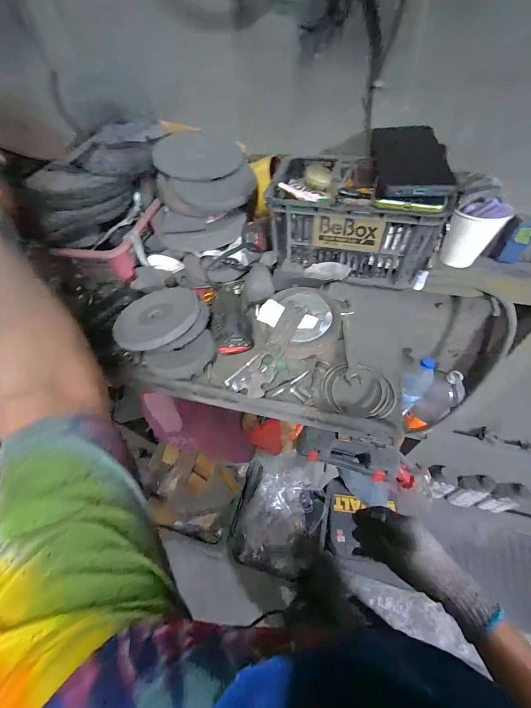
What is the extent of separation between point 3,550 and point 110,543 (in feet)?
0.199

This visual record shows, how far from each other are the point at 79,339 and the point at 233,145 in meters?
0.397

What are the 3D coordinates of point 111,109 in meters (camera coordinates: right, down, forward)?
(-0.237, -0.375, 0.434)

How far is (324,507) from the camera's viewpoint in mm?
1100

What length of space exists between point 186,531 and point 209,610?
0.269m

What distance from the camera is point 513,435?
125.9cm

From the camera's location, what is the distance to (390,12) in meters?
0.330

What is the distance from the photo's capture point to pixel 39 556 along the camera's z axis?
166 mm

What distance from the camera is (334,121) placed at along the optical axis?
42.0 cm

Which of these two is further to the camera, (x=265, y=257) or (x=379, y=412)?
(x=265, y=257)

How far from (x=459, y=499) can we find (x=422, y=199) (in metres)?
1.240

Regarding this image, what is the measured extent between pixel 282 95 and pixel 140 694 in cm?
61.7

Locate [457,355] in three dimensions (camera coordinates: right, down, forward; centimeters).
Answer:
(45.7, 0.3, 67.5)

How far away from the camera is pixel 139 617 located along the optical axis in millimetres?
166

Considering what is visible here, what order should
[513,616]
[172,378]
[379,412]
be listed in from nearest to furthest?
[379,412], [172,378], [513,616]

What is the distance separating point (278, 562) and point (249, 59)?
1.311 meters

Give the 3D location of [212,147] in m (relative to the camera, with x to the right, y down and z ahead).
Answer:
(-0.088, -0.341, 0.466)

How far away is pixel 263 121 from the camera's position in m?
0.441

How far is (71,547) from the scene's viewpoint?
0.171 metres

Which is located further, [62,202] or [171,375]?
[62,202]

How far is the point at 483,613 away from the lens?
33.9 cm

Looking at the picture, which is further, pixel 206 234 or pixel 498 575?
pixel 498 575

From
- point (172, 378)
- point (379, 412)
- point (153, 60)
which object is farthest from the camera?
point (153, 60)
